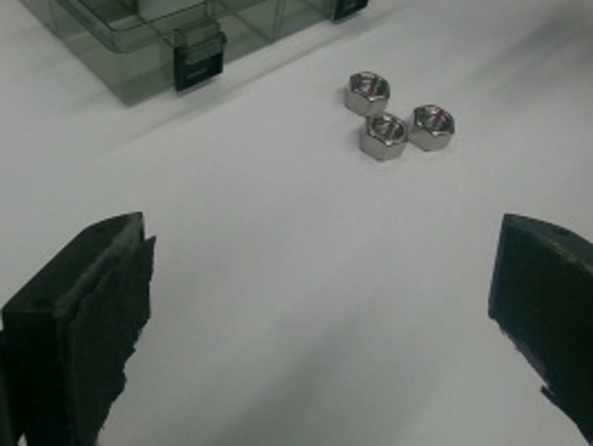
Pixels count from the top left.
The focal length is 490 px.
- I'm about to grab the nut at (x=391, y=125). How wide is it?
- Close to 2.3 centimetres.
